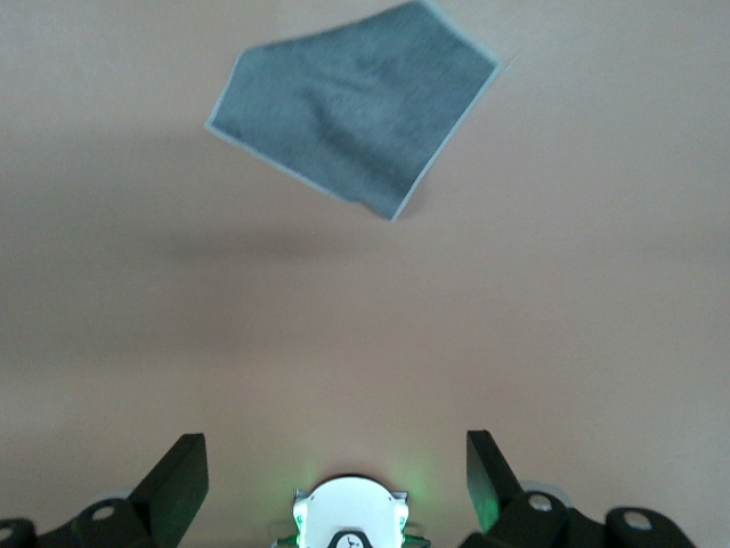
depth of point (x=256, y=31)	45 centimetres.
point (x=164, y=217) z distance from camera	53 centimetres.
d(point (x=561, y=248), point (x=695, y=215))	16 centimetres.
